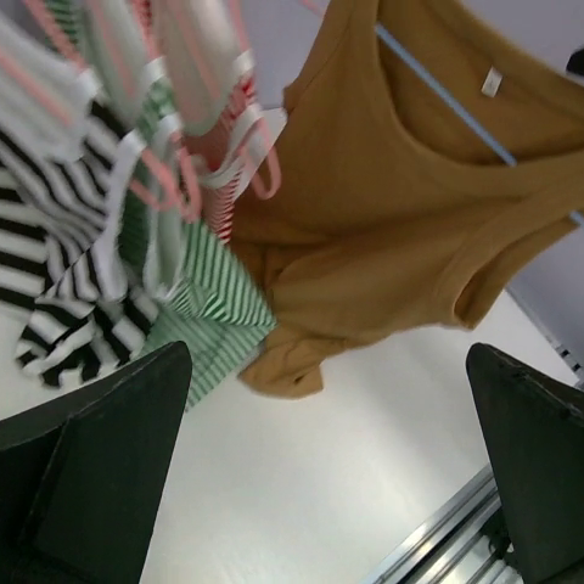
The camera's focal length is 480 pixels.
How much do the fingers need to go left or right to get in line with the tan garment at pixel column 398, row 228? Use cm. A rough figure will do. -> right by 6
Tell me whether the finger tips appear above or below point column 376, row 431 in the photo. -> above
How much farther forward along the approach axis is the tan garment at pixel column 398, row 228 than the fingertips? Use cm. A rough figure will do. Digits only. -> 26
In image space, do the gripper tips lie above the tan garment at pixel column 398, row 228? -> no
